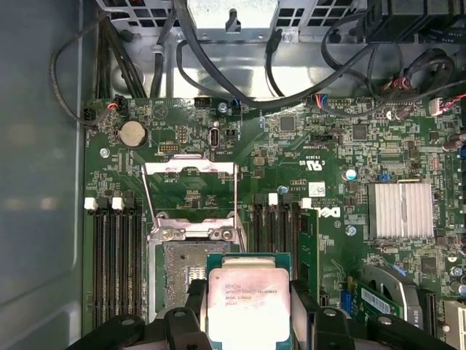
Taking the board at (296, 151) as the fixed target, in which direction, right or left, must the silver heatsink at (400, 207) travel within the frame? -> Left.
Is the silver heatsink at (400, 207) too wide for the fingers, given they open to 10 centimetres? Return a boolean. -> False
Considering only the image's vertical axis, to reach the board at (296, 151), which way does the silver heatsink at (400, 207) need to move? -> Up.
